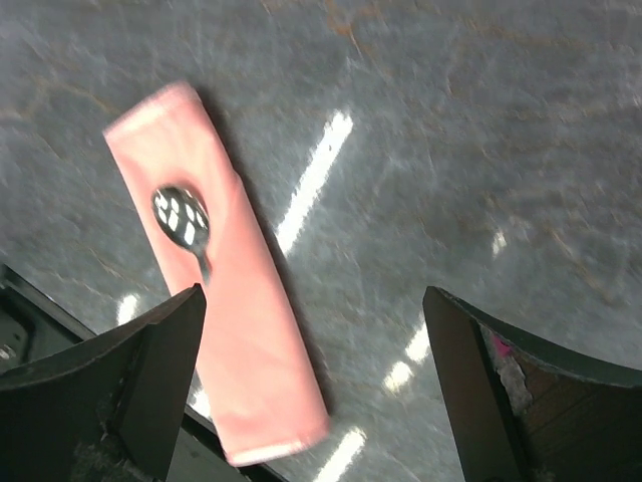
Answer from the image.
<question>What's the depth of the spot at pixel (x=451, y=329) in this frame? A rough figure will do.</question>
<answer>around 12 cm</answer>
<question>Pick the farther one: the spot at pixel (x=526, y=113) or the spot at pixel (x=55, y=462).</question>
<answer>the spot at pixel (x=526, y=113)</answer>
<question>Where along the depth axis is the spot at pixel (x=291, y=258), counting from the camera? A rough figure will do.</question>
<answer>around 26 cm</answer>
